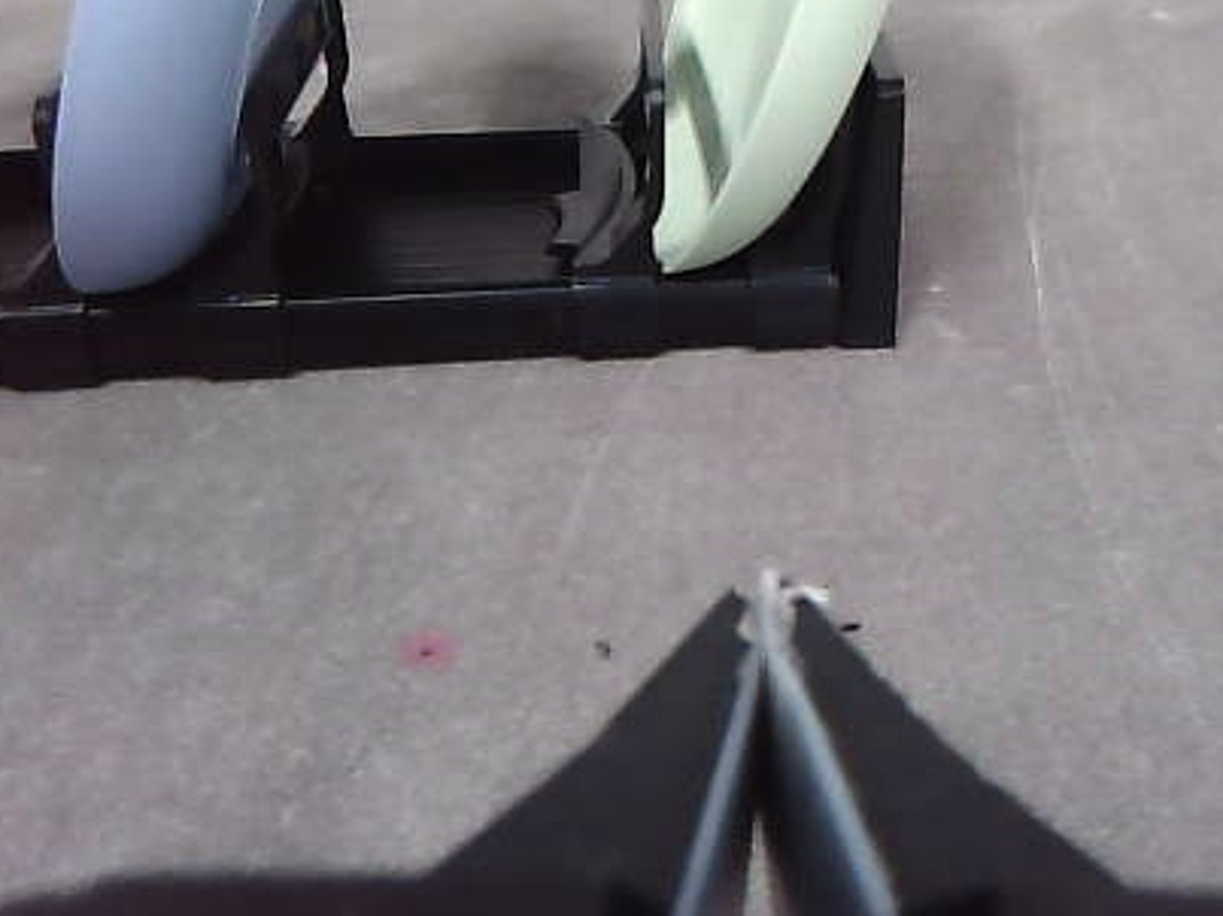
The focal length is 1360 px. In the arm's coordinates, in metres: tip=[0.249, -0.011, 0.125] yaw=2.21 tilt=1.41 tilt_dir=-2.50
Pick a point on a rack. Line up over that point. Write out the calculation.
Rack: at (335, 271)
Spot straight below the gripper: below the picture
Offset right in the picture ≈ -0.133 m
Offset up in the picture ≈ 0.264 m
Picture right, in the arm's axes = (cos(yaw), sin(yaw)) = (cos(2.21), sin(2.21)) = (-0.597, 0.803)
Picture up, in the arm's axes = (-sin(yaw), cos(yaw)) = (-0.803, -0.597)
Move = offset right × picture right + offset up × picture up = -0.133 × (-0.597, 0.803) + 0.264 × (-0.803, -0.597) = (-0.133, -0.264) m
Goal = tip + move = (0.249, -0.011) + (-0.133, -0.264) = (0.116, -0.275) m
Distance to move = √((-0.133)² + (-0.264)²) = 0.296 m
Lined up already (within 0.02 m)? 0.296 ≥ 0.02, so no
